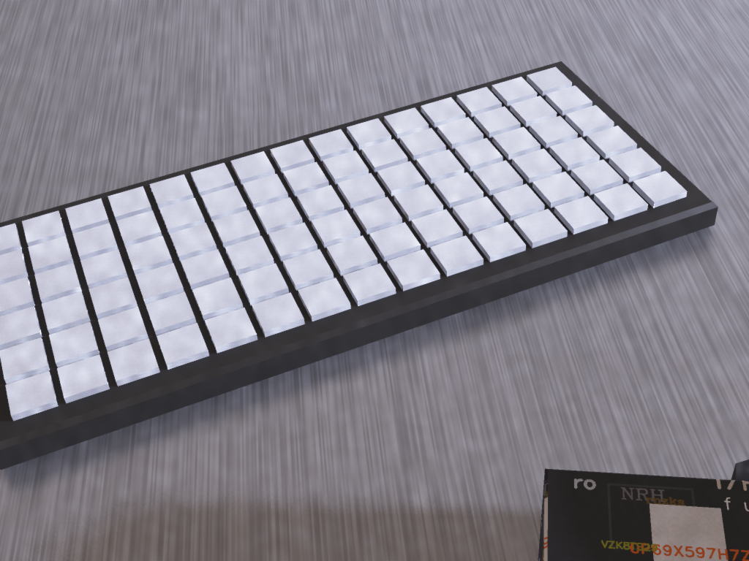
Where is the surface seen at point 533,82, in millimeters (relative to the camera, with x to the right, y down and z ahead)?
(77, -97, 499)

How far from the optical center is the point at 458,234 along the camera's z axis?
0.422 m

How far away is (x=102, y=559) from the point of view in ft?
1.113

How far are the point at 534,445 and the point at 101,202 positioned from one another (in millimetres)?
220

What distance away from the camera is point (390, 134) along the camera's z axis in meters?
0.480

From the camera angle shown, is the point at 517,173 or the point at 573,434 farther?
the point at 517,173

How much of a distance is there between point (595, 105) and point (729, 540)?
0.269m

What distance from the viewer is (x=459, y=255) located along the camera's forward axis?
411 millimetres

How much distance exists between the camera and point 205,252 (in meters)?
0.426

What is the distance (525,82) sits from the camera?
49.9 centimetres

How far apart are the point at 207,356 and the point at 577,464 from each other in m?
0.140

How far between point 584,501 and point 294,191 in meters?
0.224

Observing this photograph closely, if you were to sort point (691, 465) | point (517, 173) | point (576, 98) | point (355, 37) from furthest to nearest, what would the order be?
1. point (355, 37)
2. point (576, 98)
3. point (517, 173)
4. point (691, 465)

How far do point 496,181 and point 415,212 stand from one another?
0.040m

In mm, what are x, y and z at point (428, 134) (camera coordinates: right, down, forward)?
(25, -68, 473)

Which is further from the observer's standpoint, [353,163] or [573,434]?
[353,163]

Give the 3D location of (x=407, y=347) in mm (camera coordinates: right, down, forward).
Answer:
(13, 26, 399)

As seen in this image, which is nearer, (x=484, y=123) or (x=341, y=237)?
(x=341, y=237)

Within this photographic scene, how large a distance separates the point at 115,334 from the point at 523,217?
171mm

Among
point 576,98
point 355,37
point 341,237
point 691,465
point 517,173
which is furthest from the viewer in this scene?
point 355,37

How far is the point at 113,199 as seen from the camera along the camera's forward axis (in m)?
0.454

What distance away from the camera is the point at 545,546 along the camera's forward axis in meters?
0.259

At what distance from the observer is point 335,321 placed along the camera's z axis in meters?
0.393
